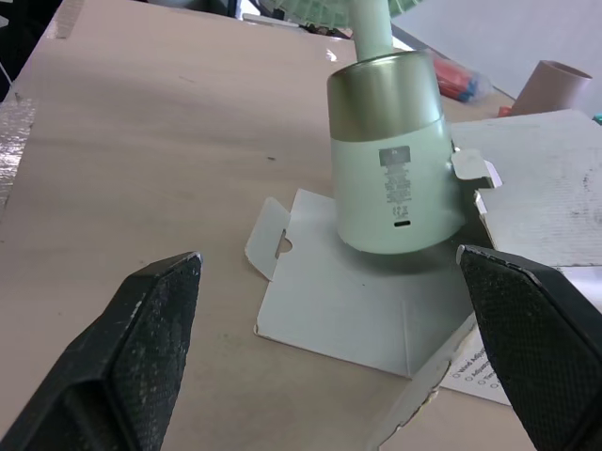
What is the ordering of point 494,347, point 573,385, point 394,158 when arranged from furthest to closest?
point 394,158, point 494,347, point 573,385

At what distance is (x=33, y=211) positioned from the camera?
0.695 ft

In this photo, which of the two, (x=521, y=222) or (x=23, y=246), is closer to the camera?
(x=521, y=222)

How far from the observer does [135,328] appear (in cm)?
6.3

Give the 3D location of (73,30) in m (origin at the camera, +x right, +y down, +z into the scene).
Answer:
(-0.278, -0.237, 0.441)

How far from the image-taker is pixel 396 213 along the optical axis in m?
0.201

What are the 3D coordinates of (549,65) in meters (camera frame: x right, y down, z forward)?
(0.345, -0.226, 0.510)

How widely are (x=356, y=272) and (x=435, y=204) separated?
67mm

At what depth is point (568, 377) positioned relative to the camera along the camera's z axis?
0.062 m

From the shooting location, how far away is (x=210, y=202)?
10.09 inches

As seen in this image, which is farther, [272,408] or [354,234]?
[354,234]

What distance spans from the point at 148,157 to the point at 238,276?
13.4cm

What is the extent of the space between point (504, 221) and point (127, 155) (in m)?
0.254

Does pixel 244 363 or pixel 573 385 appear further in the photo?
pixel 244 363

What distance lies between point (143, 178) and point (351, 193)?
149 mm

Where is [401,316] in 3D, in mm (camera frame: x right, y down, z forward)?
(58, 53, 218)

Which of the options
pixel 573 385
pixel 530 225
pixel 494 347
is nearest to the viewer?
pixel 573 385

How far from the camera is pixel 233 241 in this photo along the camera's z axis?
232 mm

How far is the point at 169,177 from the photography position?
26.7 cm

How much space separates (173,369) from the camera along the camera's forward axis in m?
0.076

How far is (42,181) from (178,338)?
0.697ft

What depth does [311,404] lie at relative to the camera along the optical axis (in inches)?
6.50

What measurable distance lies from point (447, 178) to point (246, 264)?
4.85 inches
